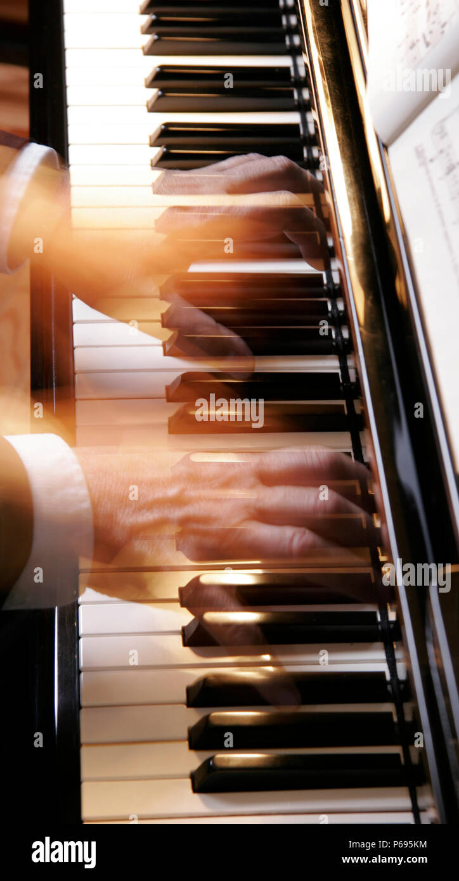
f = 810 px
<question>What's the camera depth reading for the black key seen at (298, 772)?
A. 336 mm
B. 483 mm</question>
<answer>A</answer>
<question>Need the black key seen at (298, 772)'s length.
A. 96 mm
B. 145 mm
C. 43 mm
D. 64 mm</question>
<answer>A</answer>
<question>Let me know the depth of the white key seen at (280, 819).
A. 124 mm
B. 335 mm
C. 76 mm
D. 204 mm</question>
<answer>B</answer>
<question>Work out how long the white key seen at (280, 819) is.
A. 54 mm
B. 33 mm
C. 88 mm
D. 143 mm</question>
<answer>D</answer>
